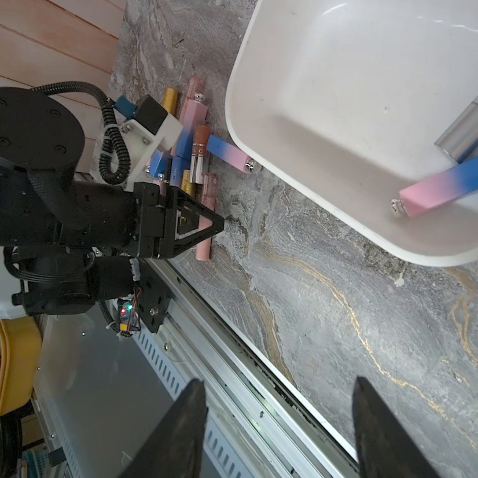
**Question:** how much distance between gripper fingers and the pink gloss tube @ (210, 178)
(a) 12.1 inches
(b) 6.5 inches
(c) 22.3 inches
**Answer:** (a)

